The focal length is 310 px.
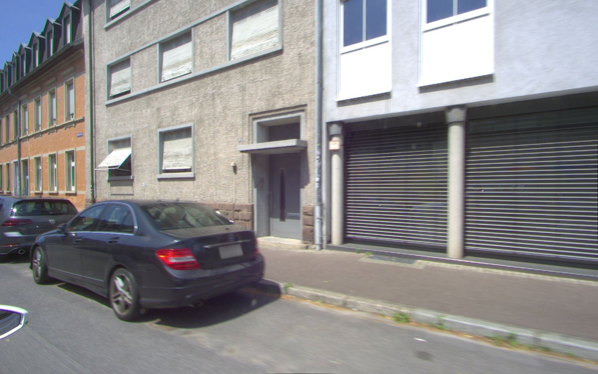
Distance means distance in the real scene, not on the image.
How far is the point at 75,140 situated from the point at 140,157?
5.94 meters

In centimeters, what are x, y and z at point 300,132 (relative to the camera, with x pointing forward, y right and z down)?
(794, 4, -149)

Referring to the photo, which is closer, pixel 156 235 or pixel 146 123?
pixel 156 235

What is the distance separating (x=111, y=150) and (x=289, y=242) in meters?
9.60

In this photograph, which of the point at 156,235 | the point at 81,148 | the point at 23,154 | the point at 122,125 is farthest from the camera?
the point at 23,154

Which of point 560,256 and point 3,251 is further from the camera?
point 3,251

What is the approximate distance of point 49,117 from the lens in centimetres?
1684

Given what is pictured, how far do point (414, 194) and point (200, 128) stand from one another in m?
6.58

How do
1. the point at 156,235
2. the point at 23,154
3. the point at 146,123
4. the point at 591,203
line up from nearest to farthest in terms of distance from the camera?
the point at 156,235 < the point at 591,203 < the point at 146,123 < the point at 23,154

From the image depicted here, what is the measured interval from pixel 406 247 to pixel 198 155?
6570mm

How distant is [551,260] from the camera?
5205 millimetres

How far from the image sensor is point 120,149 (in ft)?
41.1

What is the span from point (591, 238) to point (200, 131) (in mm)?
9327

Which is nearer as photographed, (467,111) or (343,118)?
(467,111)

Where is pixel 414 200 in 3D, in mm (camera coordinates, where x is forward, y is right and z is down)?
(6438, 2427, 151)

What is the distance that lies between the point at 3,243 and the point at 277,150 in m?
6.10

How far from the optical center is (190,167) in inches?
391

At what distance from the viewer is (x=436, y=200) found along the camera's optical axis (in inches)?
244

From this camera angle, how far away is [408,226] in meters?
6.37

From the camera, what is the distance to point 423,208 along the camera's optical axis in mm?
6370

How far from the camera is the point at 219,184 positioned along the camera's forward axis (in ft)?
29.7

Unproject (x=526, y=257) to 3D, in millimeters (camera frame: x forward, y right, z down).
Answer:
(5379, 3996, 1090)

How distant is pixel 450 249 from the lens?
224 inches
